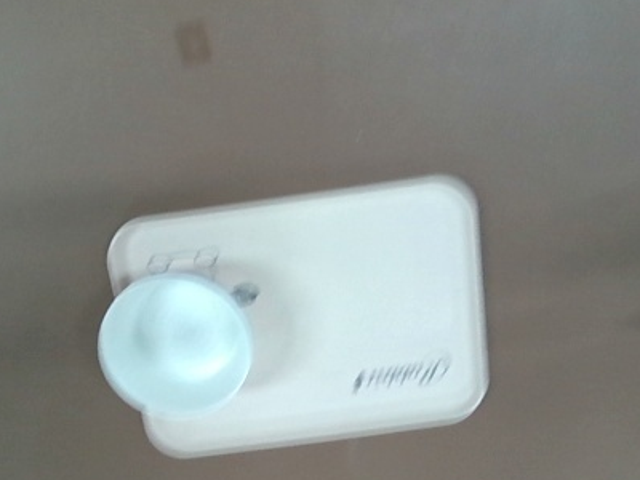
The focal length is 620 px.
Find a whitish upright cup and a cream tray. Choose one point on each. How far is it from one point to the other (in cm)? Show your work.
Whitish upright cup: pixel (176, 346), depth ≈ 53.1 cm
Cream tray: pixel (392, 287), depth ≈ 53.4 cm
Offset in the image plane ≈ 19.2 cm
Depth offset = 53.4 - 53.1 = 0.3 cm
Distance = √(offset in the image plane² + depth offset²) = √(19.2² + 0.3²) = 19.2 cm
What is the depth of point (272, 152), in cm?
50.3
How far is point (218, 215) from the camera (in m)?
0.516
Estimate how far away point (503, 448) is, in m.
0.581
